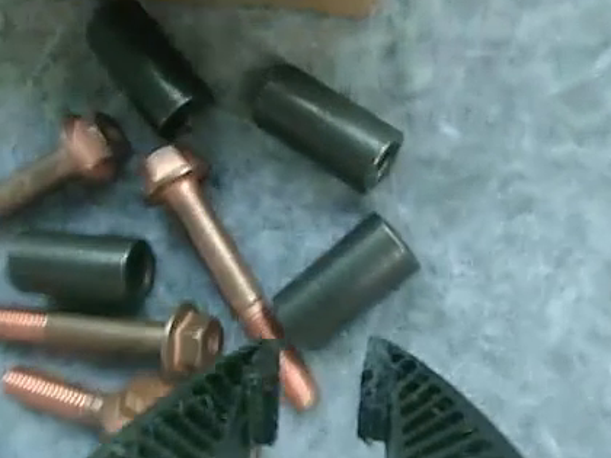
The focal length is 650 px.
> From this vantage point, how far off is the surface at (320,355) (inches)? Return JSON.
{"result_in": 6.7}
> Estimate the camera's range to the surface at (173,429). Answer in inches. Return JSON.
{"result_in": 4.0}
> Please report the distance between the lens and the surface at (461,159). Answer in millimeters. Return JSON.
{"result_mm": 165}
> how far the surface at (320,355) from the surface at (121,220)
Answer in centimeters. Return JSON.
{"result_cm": 6.8}
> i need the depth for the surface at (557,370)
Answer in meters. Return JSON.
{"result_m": 0.158}
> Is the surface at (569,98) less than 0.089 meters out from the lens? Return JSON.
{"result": false}
